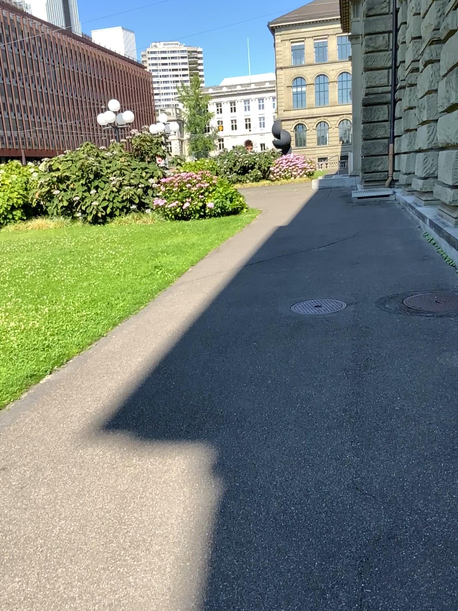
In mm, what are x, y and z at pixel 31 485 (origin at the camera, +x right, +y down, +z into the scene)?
(-989, 902, 2653)

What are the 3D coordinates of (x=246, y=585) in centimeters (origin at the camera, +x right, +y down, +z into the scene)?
(7, 102, 194)

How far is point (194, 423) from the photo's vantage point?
314 cm

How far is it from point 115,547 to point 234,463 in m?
0.74

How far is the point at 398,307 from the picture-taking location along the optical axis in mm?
4907

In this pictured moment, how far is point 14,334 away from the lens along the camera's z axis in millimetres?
4717

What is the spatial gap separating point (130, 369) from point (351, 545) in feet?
7.74

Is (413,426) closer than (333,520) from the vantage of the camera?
No

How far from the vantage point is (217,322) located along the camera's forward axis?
4.97 meters

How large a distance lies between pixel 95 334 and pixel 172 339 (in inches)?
30.2

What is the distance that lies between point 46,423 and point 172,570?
5.15 feet

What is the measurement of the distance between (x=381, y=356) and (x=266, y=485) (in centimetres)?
172

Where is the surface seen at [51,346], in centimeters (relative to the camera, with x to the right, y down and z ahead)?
(-152, 35, 452)

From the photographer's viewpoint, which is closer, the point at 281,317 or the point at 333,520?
the point at 333,520

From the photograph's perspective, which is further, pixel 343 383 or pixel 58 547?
pixel 343 383

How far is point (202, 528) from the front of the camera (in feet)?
7.40

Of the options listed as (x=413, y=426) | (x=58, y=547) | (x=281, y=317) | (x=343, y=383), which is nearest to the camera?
(x=58, y=547)

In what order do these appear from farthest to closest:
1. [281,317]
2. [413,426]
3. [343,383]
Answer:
[281,317] → [343,383] → [413,426]

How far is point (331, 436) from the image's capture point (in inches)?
113

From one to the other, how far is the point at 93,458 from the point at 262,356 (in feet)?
5.32

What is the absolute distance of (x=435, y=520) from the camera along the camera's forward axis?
7.04 feet

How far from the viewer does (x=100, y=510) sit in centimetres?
241

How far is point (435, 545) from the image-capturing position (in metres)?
2.02
